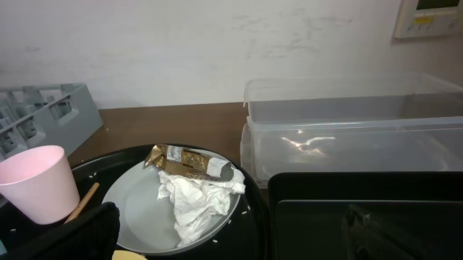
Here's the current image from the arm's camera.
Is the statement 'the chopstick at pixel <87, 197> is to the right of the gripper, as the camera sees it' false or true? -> False
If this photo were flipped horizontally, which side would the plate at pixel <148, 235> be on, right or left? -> Right
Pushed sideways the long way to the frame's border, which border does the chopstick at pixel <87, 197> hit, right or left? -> Right
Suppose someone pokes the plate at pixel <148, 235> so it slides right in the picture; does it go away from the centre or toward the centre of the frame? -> Toward the centre
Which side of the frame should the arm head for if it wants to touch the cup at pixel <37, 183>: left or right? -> Left
